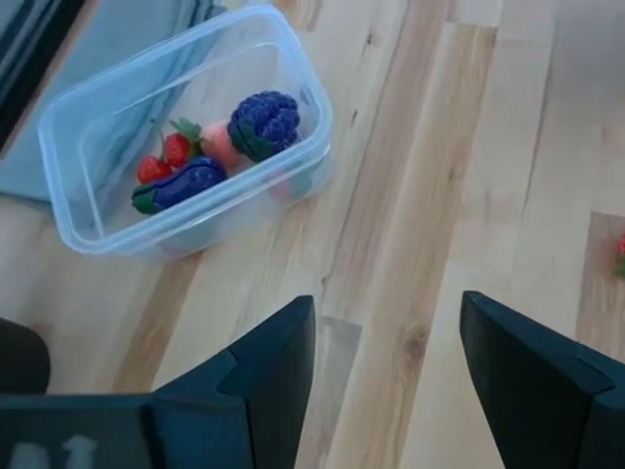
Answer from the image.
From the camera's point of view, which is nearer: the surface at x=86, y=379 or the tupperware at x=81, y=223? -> The tupperware at x=81, y=223.
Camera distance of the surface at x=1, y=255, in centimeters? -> 36.5 cm.
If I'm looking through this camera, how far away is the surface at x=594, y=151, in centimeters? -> 28.5 cm.
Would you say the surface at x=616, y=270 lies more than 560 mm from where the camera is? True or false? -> False.
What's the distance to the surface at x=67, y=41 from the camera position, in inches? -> 17.1 in.
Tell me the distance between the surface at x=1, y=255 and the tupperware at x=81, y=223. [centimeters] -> 15.5 cm.
